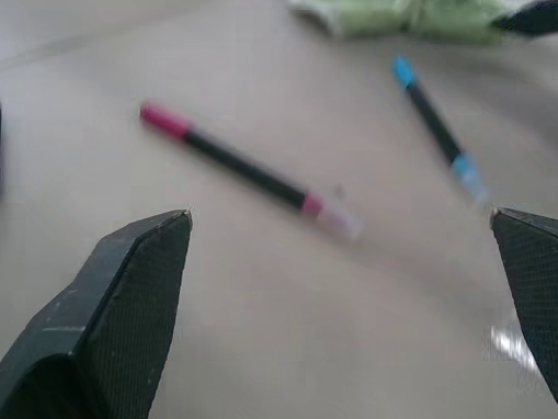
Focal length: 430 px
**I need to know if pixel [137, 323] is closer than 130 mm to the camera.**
Yes

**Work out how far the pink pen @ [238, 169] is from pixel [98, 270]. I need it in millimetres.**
Roughly 161 mm

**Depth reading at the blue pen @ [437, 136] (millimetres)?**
Roughly 273 mm

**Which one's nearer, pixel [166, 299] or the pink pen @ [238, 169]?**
Pixel [166, 299]

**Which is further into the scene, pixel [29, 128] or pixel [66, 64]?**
Pixel [66, 64]

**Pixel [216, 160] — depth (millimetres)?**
Roughly 231 mm

